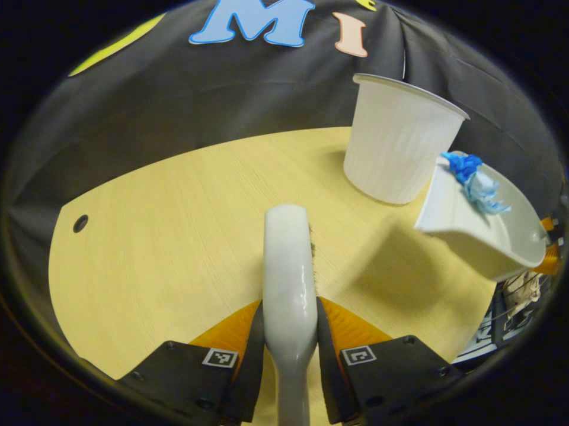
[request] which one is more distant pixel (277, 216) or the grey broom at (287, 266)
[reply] pixel (277, 216)
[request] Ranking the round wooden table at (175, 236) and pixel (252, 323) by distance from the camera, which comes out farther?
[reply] the round wooden table at (175, 236)
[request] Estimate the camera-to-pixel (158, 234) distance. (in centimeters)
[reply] 25.1 centimetres
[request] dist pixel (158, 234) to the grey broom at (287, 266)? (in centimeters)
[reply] 23.8 centimetres
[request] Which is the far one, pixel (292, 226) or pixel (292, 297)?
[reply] pixel (292, 226)
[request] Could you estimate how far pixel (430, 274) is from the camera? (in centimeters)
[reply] 23.2 centimetres
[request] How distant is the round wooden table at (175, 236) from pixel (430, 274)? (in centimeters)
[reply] 41.5 centimetres
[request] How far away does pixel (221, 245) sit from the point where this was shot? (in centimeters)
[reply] 25.0 centimetres
